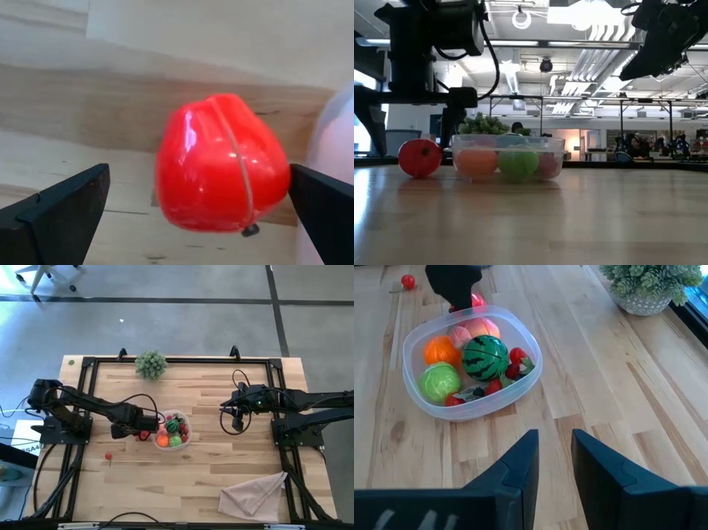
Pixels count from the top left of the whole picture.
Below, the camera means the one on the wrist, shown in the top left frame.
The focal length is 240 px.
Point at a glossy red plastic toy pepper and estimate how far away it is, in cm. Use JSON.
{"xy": [222, 165], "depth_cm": 8.7}
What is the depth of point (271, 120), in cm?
13.6
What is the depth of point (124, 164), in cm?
13.7
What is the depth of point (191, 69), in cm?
12.6
